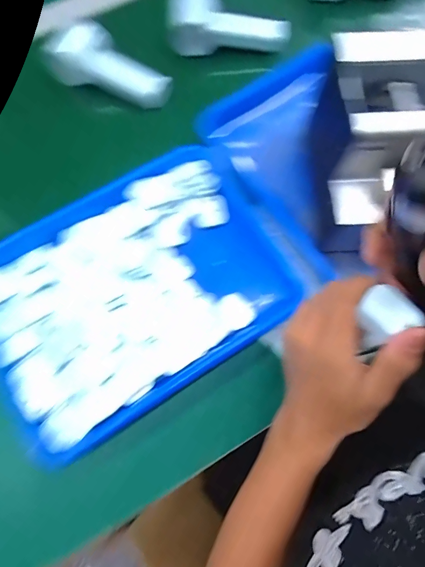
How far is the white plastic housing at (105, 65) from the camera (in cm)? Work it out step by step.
Edges: (57, 31), (159, 108)
True size: about 18.0 cm
Size in the image = sqrt((159 - 57)^2 + (108 - 31)^2) = 128 px
Focal length: about 340 px
Depth = focal length * true size / size in the image = 340 * 18.0 / 128 = 47.8 cm
